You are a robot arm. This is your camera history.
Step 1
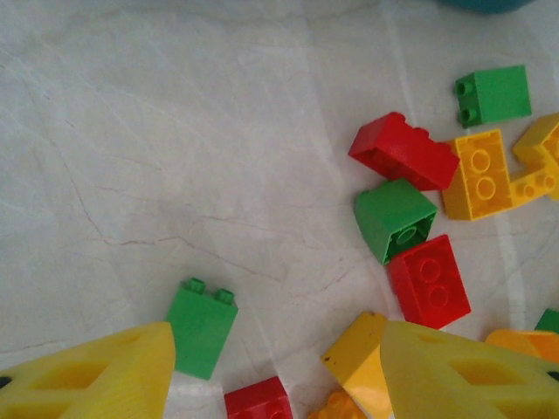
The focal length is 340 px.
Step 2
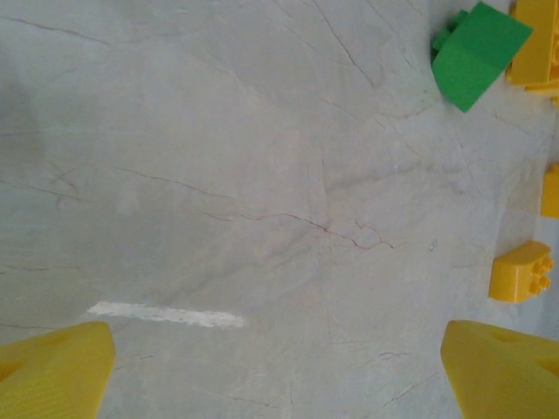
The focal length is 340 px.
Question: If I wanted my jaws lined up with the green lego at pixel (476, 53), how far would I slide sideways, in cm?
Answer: 9.2 cm right.

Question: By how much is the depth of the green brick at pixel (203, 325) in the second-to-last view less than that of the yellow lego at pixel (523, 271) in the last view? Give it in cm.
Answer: 8.2 cm.

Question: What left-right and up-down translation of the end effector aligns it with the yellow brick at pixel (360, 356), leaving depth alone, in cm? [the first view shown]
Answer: 4.4 cm right, then 7.3 cm down.

